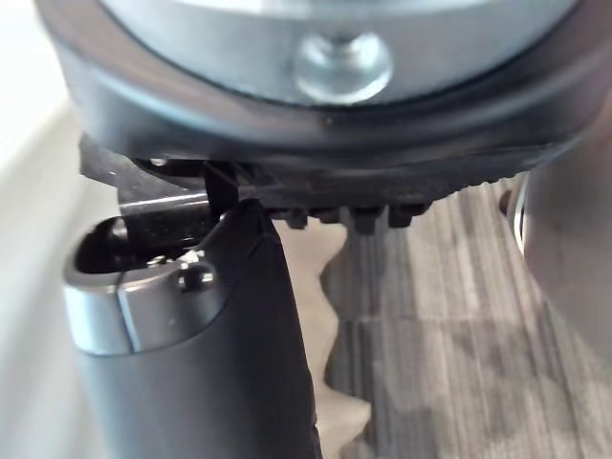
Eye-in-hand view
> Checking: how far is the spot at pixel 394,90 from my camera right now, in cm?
4.6
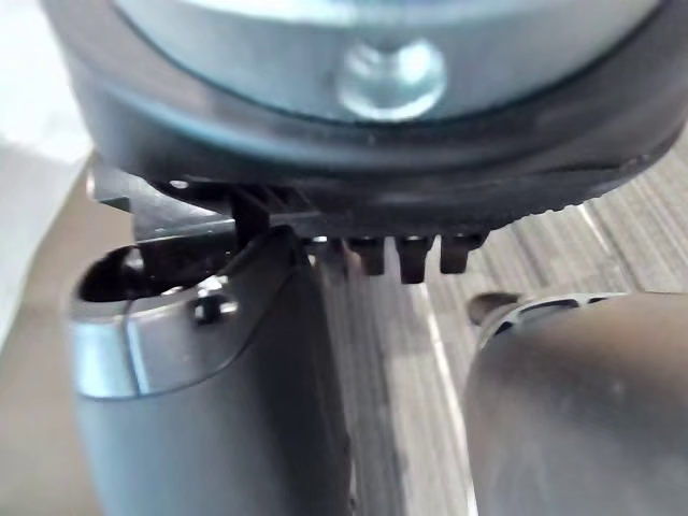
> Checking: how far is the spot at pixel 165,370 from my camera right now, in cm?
4.7
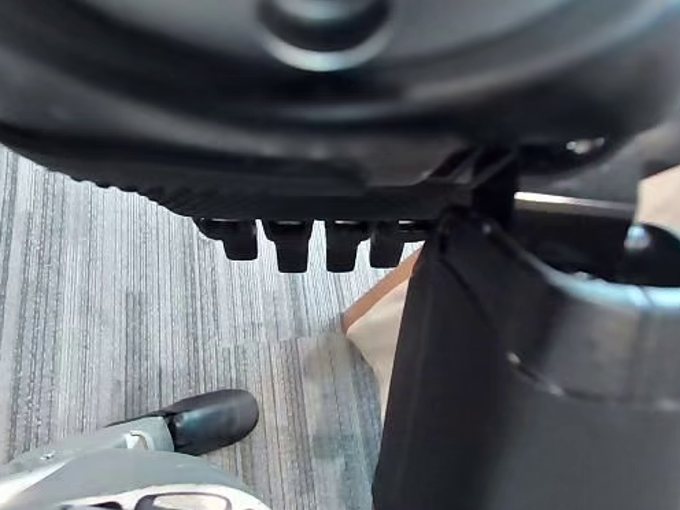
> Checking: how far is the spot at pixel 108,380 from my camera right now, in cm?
53.7
